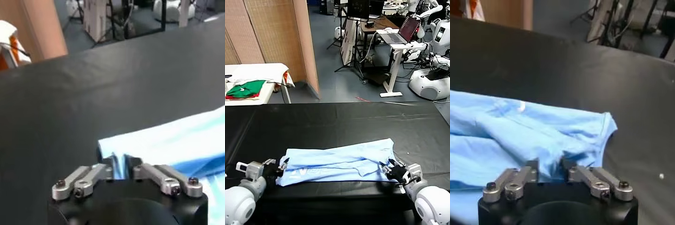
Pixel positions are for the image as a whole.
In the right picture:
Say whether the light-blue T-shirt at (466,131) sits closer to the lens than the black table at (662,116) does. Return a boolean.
True
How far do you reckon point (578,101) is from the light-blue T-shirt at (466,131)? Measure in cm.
Approximately 19.9 cm
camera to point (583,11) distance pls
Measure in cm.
Approximately 380.5 cm
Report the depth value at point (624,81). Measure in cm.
Approximately 44.8 cm
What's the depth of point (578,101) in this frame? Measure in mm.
Approximately 372 mm
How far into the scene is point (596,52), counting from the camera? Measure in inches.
Approximately 21.1 in
